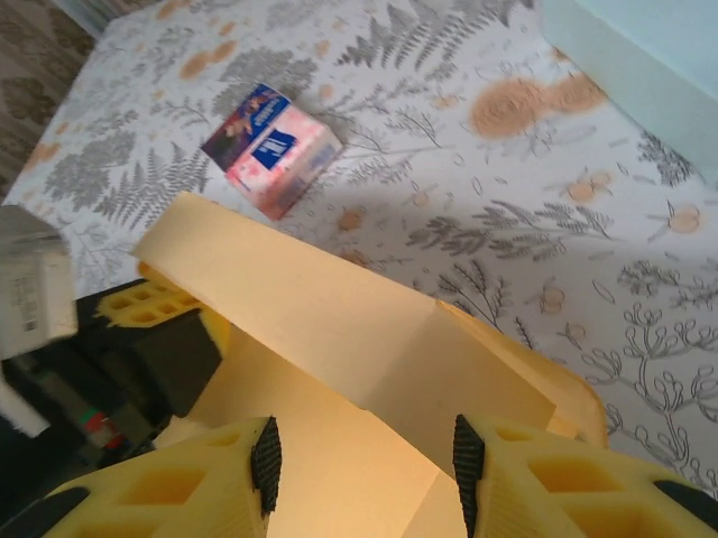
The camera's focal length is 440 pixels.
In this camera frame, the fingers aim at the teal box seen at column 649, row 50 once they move up.
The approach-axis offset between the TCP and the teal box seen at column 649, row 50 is 149 mm.
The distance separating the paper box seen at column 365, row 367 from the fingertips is 35 mm.
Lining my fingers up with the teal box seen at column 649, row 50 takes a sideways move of 130 mm right.
